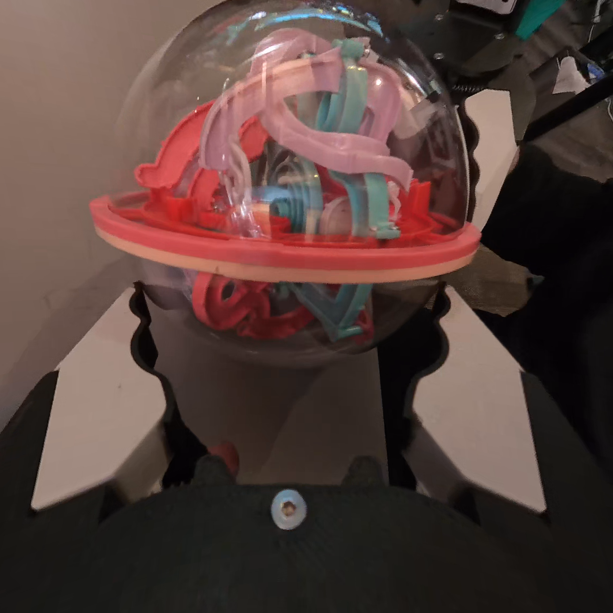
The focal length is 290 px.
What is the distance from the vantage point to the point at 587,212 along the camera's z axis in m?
0.32

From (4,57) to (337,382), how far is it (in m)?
0.33

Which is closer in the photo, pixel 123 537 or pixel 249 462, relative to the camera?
pixel 123 537

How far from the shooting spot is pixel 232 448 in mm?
203

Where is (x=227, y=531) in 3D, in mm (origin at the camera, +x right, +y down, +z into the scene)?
(-13, 36, 46)

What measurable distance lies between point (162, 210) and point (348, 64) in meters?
0.07

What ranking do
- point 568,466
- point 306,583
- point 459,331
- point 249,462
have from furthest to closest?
point 249,462, point 459,331, point 568,466, point 306,583

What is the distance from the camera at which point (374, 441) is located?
0.861 ft

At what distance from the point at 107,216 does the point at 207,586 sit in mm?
96

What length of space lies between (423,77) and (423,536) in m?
0.13

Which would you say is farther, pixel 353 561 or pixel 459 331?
pixel 459 331

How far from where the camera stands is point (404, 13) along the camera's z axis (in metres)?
1.65

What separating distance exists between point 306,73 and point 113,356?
0.334ft

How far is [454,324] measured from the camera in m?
0.10

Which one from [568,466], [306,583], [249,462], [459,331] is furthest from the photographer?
[249,462]

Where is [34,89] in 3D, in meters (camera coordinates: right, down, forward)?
(-0.180, -0.143, 0.183)

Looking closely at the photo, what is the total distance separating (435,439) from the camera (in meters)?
0.07

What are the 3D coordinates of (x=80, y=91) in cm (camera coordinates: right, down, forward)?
(-15.8, -15.0, 19.5)

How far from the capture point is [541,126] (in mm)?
466

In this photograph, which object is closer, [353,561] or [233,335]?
[353,561]

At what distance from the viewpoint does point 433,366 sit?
85mm

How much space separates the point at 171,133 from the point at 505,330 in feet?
1.15

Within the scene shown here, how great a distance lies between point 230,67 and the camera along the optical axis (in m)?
0.09
